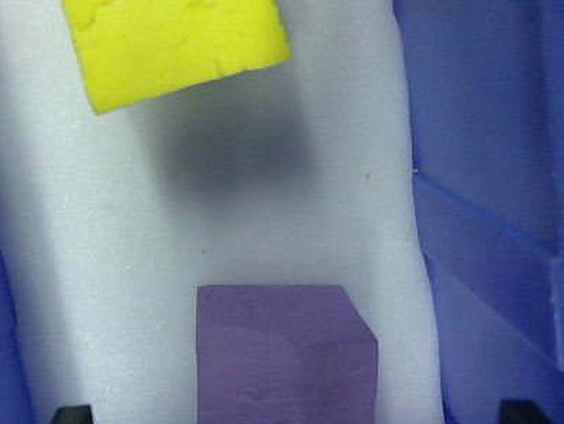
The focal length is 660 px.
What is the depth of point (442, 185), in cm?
23.5
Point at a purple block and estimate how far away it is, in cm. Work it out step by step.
Position in the image: (284, 394)
Opposite edges: (198, 399), (375, 399)
Apparent size = 375 - 198 = 177 px
Real size ≈ 6.0 cm
Distance from the camera = focal length * real size / apparent size = 660 * 6.0 / 177 = 22.4 cm
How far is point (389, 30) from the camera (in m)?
0.248
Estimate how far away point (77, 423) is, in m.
0.131
